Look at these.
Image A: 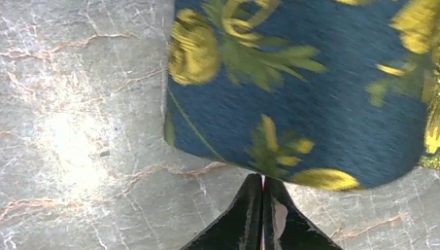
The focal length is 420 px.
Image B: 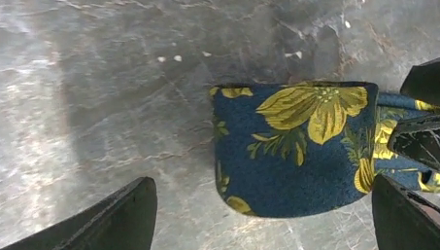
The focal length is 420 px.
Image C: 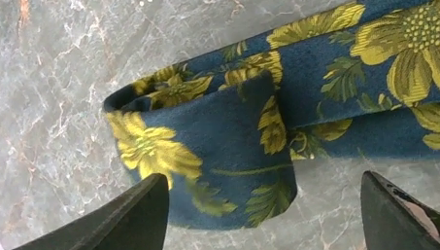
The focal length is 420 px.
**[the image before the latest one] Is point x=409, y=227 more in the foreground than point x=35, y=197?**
Yes

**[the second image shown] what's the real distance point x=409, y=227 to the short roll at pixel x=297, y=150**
~5.0cm

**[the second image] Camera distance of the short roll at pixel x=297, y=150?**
I'd estimate 14.3cm.

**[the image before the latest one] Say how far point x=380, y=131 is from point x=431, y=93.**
About 5.4cm.

